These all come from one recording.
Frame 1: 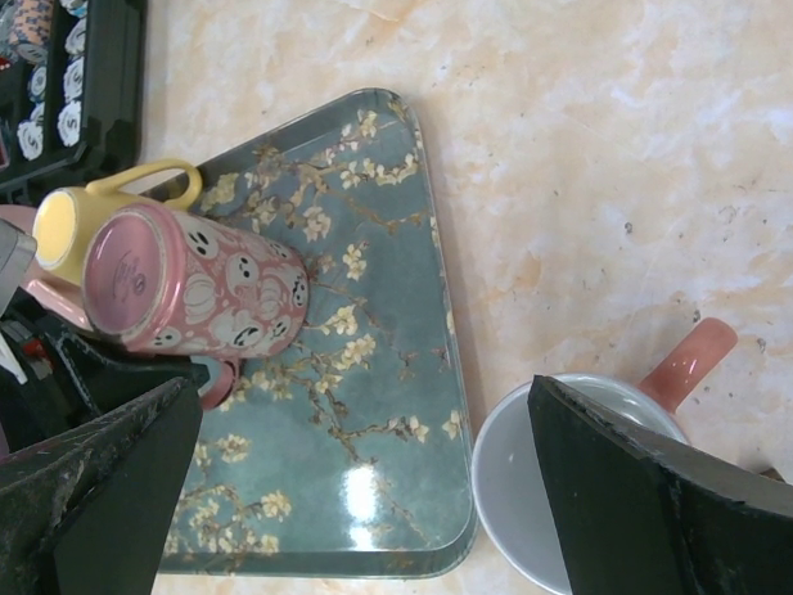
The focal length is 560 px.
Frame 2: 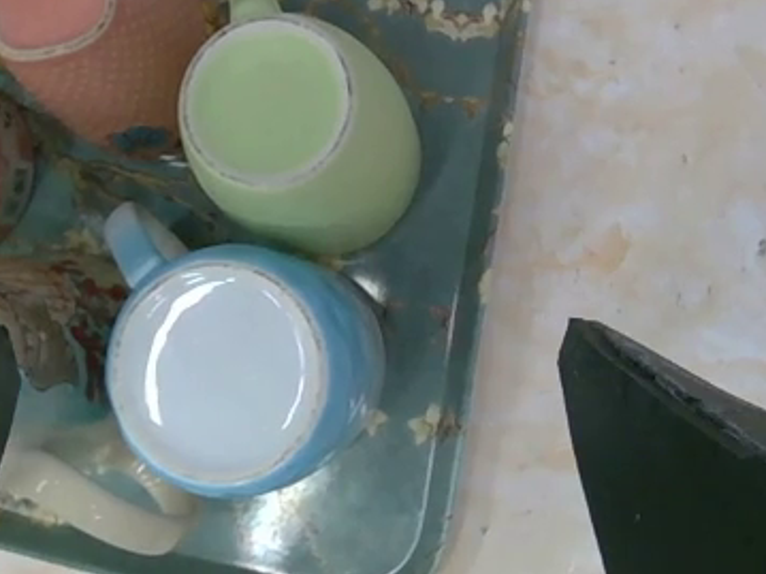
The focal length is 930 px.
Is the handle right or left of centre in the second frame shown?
left

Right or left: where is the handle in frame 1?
right

